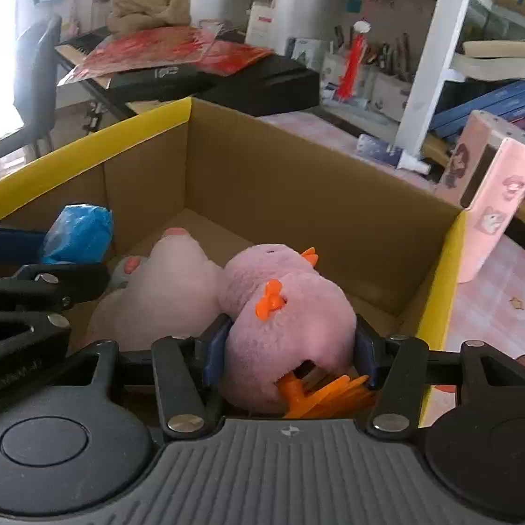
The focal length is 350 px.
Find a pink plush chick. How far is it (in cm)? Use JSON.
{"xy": [296, 317], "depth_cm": 11.0}
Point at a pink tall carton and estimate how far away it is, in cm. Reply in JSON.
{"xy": [491, 169], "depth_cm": 25.8}
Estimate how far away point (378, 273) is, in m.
0.27
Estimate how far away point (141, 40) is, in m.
0.73
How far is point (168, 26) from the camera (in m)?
0.81
